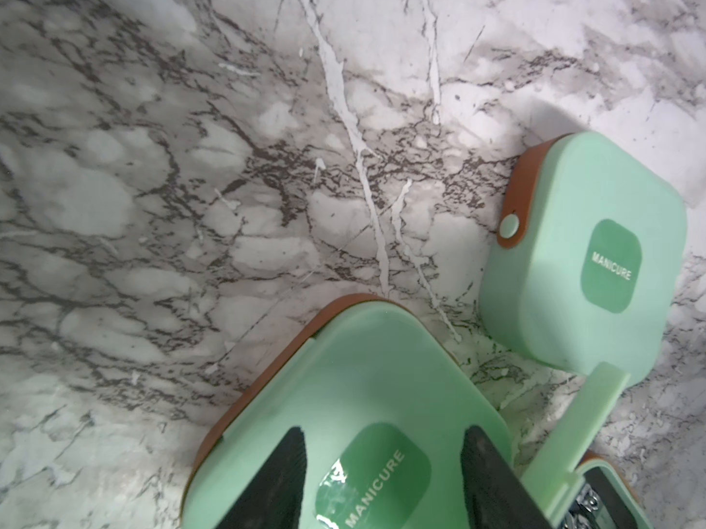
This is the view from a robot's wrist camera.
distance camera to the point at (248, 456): 11 cm
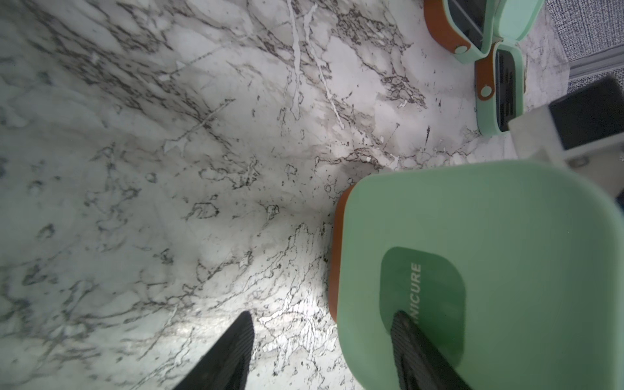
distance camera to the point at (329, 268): 17 cm
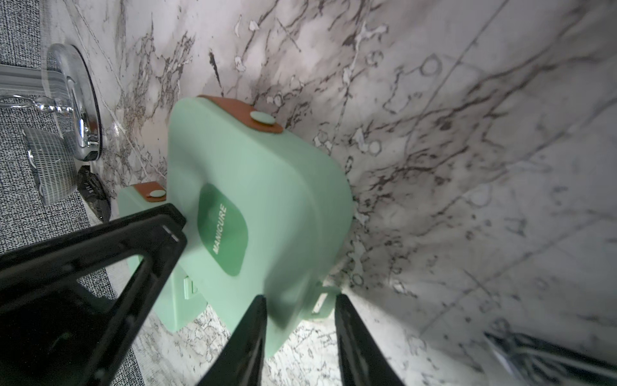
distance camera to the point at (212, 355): 22 cm
